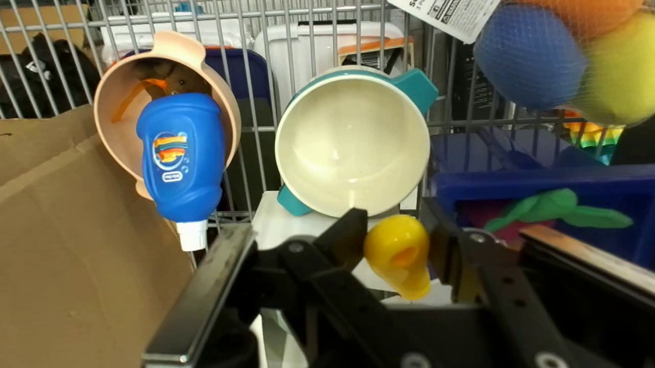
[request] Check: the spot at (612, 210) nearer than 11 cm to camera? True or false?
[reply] False
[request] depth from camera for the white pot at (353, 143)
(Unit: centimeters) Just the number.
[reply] 33.5
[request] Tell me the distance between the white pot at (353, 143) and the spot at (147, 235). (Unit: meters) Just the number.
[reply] 0.234
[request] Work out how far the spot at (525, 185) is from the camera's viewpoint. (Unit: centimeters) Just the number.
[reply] 21.9
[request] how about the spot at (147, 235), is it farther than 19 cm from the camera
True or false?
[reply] True
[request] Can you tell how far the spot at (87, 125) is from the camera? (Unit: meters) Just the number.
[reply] 0.344
